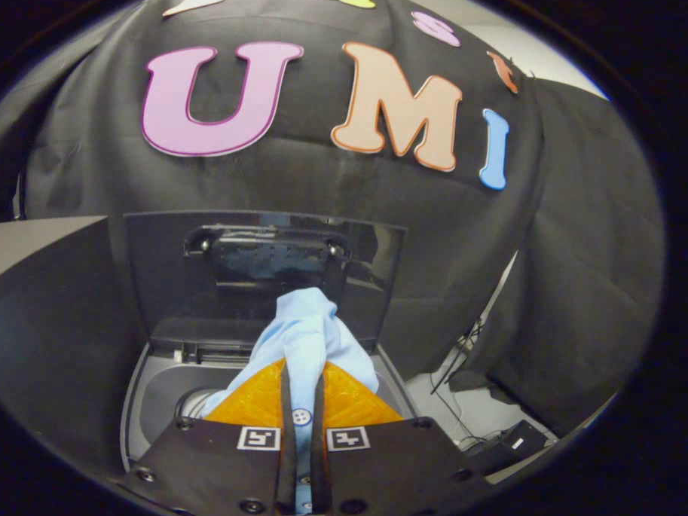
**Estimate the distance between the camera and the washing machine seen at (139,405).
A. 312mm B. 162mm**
B

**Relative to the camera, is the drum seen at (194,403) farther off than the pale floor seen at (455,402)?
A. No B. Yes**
A

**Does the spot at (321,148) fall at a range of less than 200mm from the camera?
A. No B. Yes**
A

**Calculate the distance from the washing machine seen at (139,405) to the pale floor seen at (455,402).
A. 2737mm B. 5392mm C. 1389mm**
C

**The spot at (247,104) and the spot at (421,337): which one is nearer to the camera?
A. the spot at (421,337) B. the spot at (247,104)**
B

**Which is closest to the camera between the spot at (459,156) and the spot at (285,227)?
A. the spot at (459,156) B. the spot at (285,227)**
B

